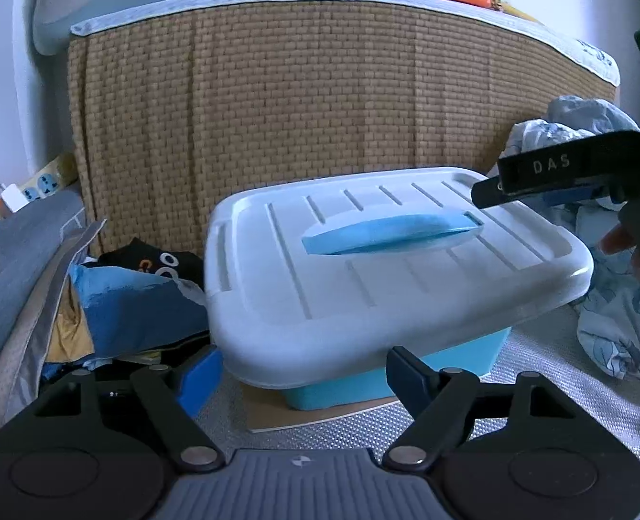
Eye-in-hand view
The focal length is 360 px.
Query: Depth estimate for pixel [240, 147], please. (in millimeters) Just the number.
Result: 477
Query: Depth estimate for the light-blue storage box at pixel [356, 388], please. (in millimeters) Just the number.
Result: 290
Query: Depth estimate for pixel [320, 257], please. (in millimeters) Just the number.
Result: 208
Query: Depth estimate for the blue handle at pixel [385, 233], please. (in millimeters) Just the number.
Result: 224
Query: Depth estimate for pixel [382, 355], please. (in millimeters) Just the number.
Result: 157
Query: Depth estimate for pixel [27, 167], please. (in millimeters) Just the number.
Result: 432
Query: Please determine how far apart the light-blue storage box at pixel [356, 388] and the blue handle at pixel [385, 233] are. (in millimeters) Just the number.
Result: 142
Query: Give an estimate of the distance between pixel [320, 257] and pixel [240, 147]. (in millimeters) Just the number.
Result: 331
